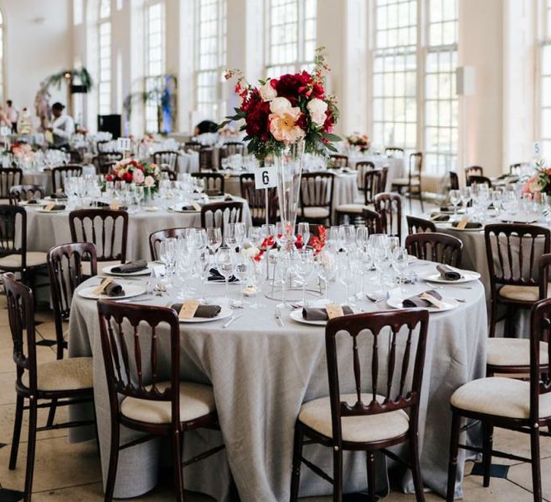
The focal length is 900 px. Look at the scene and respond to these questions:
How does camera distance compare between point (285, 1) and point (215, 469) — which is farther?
point (285, 1)

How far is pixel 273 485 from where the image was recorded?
3474 millimetres

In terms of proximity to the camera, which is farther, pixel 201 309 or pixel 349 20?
pixel 349 20

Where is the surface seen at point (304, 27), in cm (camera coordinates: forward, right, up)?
(1648, 54, 411)

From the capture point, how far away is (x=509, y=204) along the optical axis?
6964 mm

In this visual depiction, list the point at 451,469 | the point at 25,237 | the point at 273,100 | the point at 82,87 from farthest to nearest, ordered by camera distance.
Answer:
the point at 82,87 → the point at 25,237 → the point at 273,100 → the point at 451,469

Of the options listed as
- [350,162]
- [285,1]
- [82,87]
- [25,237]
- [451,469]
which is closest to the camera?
[451,469]

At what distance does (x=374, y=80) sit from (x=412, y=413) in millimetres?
12510

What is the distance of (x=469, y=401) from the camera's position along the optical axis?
3.45m

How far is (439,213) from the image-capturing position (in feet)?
22.7

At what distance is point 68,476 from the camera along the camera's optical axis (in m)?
3.93

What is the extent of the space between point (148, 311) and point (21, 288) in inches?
26.1

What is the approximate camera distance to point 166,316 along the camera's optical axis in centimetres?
322

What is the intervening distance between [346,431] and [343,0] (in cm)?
1264

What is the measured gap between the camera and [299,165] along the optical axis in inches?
174

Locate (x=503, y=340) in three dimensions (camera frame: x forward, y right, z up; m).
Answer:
(4.27, 1.09, -0.43)

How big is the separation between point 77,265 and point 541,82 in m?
8.66

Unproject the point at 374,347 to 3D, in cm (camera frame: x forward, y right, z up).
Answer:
(313, 35, -34)

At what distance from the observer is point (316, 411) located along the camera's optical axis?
10.9 ft

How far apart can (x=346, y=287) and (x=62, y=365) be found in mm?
1312

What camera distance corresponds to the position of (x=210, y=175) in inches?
378

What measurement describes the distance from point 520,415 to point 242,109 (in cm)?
200

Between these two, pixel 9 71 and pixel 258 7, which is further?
pixel 9 71
